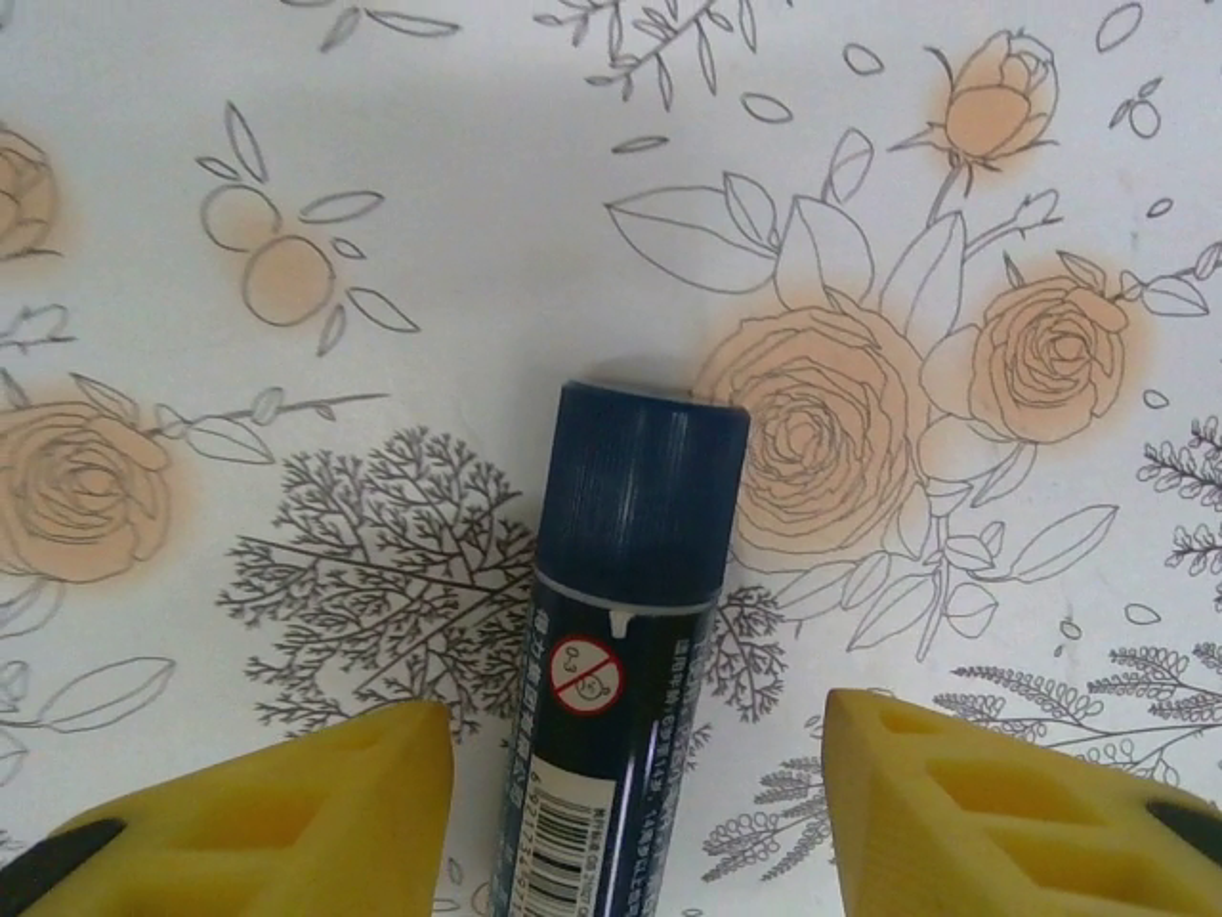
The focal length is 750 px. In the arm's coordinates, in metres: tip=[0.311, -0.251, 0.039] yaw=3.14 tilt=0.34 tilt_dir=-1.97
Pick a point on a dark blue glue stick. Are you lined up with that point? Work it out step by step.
Dark blue glue stick: at (623, 631)
Going straight down, the gripper lands at: (627, 718)
Offset right in the picture ≈ -0.001 m
Offset up in the picture ≈ 0.012 m
Picture right, in the arm's axes = (cos(yaw), sin(yaw)) = (cos(3.14), sin(3.14)) = (-1.000, 0.002)
Picture up, in the arm's axes = (-sin(yaw), cos(yaw)) = (-0.002, -1.000)
Move = offset right × picture right + offset up × picture up = -0.001 × (-1.000, 0.002) + 0.012 × (-0.002, -1.000) = (0.001, -0.012) m
Goal = tip + move = (0.311, -0.251) + (0.001, -0.012) = (0.312, -0.263) m
Length of the move = √(0.001² + (-0.012)²) = 0.012 m
Lined up (within 0.02 m)? 0.012 < 0.02, so yes
